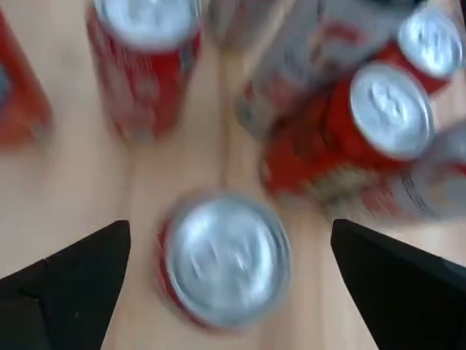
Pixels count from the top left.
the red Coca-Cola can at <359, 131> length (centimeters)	12.7
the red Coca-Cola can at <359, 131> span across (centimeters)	6.4
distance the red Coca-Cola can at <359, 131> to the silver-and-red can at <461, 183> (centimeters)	5.9
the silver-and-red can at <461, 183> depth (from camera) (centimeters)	16.5
